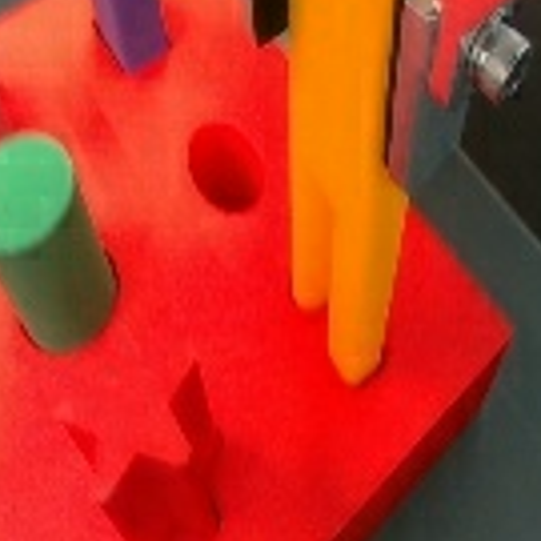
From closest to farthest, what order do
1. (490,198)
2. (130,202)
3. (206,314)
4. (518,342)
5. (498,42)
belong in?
(498,42), (206,314), (130,202), (518,342), (490,198)

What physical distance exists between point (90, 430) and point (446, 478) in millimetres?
148

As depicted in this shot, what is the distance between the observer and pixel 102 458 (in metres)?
0.156

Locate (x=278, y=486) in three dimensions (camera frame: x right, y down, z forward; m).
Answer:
(0.003, 0.051, 0.202)

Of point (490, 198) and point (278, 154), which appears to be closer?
point (278, 154)

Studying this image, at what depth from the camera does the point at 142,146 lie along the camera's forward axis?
0.258 metres

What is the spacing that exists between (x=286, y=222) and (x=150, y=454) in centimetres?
10.1

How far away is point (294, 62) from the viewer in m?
0.153

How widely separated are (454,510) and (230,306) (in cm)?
10.6

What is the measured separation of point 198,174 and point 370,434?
113mm

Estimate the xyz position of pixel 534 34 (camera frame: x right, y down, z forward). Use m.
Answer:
(0.115, -0.077, 0.259)

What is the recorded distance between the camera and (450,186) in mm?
301

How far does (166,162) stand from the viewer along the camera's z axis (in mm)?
254

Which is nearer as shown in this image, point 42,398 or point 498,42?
point 498,42

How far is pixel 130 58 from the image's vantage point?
0.267 m

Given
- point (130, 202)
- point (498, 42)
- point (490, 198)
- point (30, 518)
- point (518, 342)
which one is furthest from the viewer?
point (490, 198)

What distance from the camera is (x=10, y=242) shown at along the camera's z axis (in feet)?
0.598

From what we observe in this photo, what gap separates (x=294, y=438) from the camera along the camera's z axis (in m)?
0.208

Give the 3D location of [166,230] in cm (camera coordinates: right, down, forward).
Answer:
(-3.9, -1.2, 24.1)

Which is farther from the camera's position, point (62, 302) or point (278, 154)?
point (278, 154)

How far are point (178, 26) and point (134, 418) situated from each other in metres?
0.168

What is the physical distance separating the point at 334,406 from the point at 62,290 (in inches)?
3.61

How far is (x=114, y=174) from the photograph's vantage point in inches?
9.96
